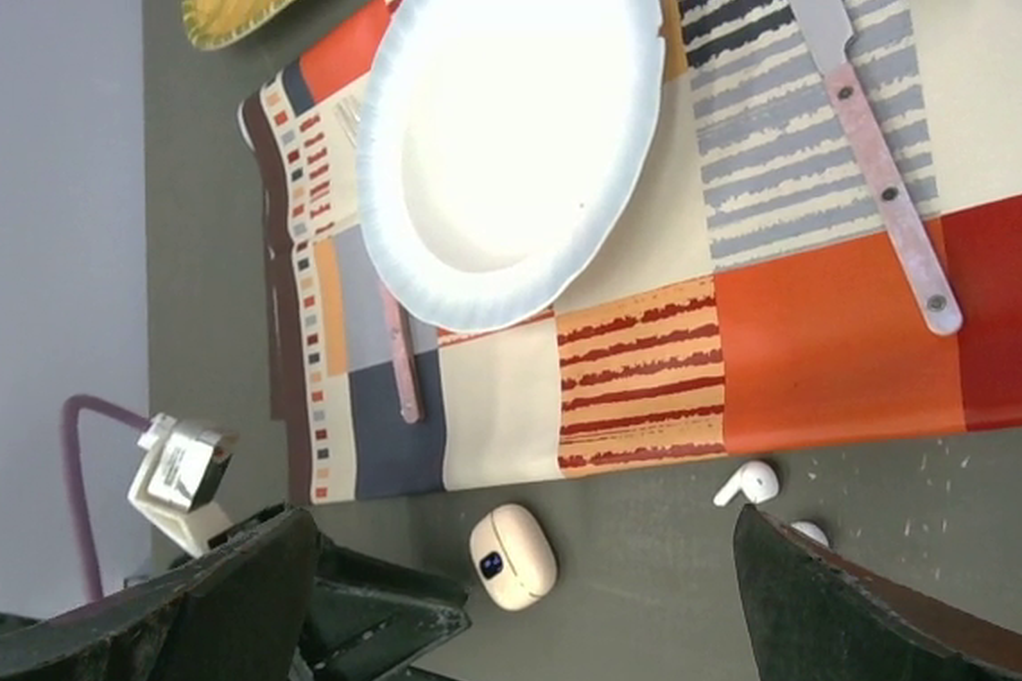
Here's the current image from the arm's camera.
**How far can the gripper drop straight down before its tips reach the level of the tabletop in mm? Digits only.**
187

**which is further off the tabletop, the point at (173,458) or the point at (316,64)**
point at (173,458)

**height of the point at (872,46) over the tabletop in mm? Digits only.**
0

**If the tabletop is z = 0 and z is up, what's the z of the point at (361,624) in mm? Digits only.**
81

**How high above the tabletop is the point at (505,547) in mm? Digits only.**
22

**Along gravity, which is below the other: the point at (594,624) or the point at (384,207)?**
point at (594,624)

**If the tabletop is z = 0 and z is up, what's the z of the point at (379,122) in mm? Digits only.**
37

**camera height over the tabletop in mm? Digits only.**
301

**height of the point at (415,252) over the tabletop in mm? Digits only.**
34

